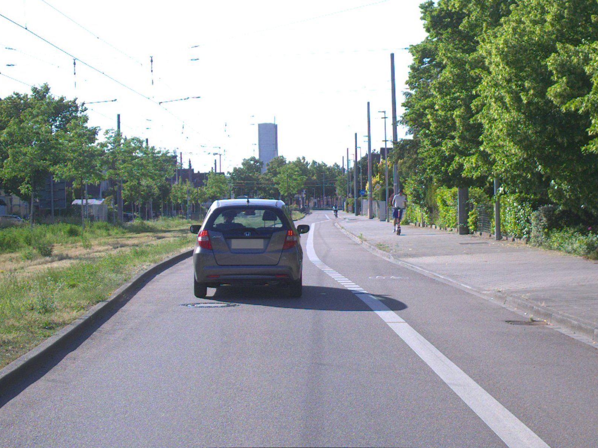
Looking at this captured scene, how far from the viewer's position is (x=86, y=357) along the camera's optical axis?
1213cm

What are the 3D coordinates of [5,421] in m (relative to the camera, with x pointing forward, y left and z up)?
(8.59, 1.96, -1.32)

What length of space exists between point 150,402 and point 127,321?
246 inches

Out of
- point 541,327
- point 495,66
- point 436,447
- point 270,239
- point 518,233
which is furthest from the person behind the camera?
point 518,233

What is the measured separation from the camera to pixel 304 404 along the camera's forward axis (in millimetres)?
9500

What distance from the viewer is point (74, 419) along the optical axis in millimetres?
8758

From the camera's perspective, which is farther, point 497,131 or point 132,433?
point 497,131

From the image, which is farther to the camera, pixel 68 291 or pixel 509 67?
pixel 509 67

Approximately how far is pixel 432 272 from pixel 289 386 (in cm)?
1686

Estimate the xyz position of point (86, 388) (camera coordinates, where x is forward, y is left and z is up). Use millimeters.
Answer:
(10294, 1703, -1311)

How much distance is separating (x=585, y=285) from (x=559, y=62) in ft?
27.1

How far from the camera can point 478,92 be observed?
36.7 meters

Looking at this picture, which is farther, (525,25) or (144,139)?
(144,139)

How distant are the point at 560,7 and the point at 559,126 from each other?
272cm

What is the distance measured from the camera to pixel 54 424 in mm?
8525

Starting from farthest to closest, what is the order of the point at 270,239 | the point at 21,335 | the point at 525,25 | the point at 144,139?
the point at 144,139 → the point at 525,25 → the point at 270,239 → the point at 21,335

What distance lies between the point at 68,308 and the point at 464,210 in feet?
140

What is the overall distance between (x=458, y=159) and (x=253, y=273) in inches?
1081

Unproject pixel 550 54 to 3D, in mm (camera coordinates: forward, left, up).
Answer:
(29691, -5838, 3911)

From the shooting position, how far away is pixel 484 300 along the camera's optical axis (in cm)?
1935

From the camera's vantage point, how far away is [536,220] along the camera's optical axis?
3697 centimetres

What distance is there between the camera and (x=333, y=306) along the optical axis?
59.7ft

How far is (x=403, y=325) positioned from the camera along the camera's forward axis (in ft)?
50.9
